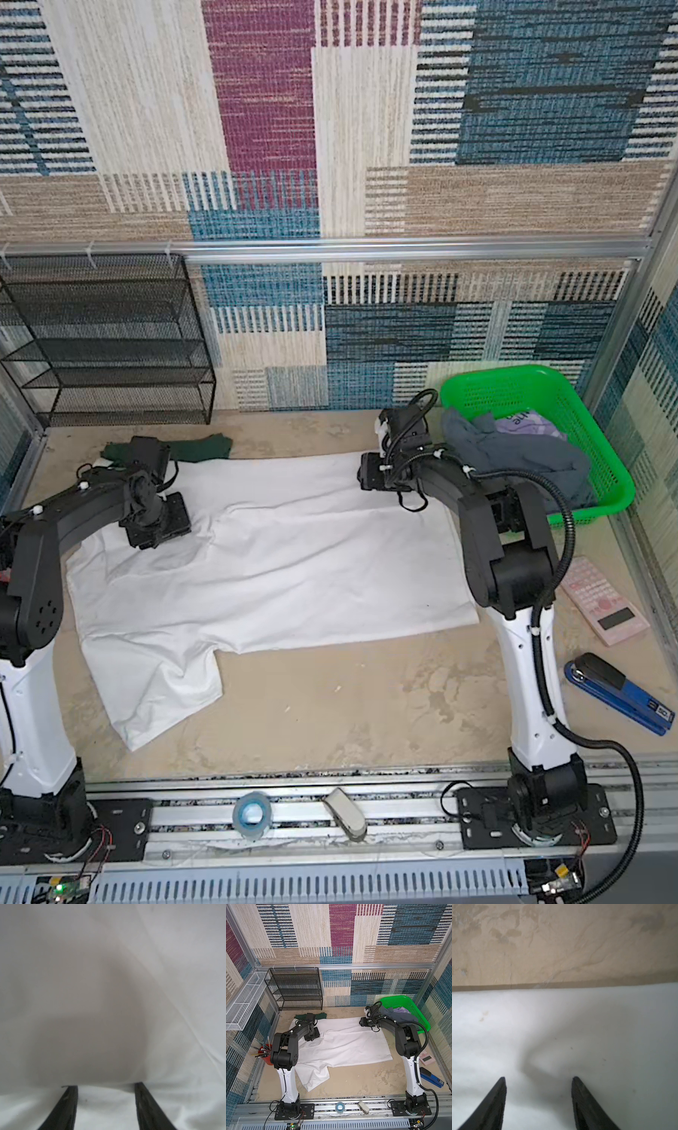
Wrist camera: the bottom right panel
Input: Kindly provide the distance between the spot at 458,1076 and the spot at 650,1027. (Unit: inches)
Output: About 7 inches.
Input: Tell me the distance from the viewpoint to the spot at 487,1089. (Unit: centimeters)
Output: About 11 centimeters.
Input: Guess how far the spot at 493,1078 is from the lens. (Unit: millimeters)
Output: About 110 millimeters.
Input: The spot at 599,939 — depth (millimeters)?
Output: About 117 millimeters.
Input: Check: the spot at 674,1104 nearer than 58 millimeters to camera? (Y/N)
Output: N.
